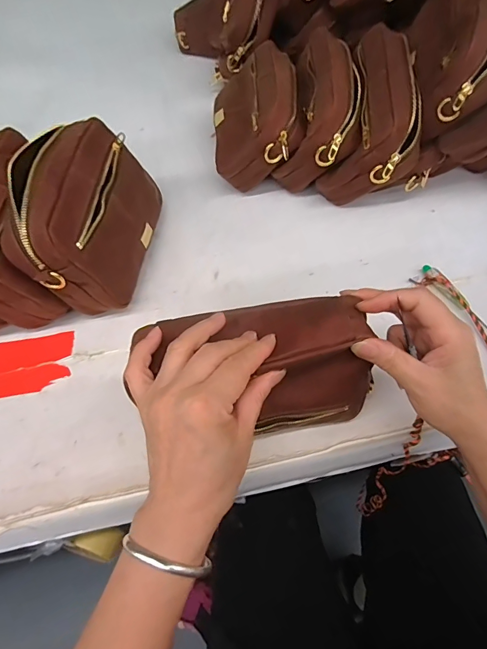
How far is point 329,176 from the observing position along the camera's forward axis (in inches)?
19.95

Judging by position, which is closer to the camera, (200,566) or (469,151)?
(200,566)

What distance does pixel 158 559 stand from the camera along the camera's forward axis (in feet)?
0.738

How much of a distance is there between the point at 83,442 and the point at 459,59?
539mm

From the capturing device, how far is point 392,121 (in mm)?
439

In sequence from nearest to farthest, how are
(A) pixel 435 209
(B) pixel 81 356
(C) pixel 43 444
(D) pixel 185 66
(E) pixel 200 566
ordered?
(E) pixel 200 566 → (C) pixel 43 444 → (B) pixel 81 356 → (A) pixel 435 209 → (D) pixel 185 66

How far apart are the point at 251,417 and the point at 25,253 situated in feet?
0.881

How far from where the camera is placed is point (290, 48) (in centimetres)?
64.9

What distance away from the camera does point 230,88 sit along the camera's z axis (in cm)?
59.8

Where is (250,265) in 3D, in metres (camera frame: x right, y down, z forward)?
(0.010, -0.069, 0.485)

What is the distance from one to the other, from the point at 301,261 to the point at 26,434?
34.6 cm

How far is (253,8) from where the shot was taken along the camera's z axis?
58.8cm

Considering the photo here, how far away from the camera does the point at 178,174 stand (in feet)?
1.886

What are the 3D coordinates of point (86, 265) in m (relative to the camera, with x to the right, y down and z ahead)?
(-0.150, -0.055, 0.400)

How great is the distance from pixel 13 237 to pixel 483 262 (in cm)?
50.0

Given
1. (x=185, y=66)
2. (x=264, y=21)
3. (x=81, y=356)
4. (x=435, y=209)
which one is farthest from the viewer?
(x=185, y=66)

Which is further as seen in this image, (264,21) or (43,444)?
(264,21)

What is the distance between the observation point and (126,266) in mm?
444

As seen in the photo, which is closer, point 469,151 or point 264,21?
point 469,151

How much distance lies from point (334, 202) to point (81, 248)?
317 millimetres

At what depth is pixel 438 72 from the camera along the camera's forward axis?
1.446ft

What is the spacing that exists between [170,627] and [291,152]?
1.614 ft

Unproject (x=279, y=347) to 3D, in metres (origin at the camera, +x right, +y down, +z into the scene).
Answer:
(0.027, 0.018, 0.280)
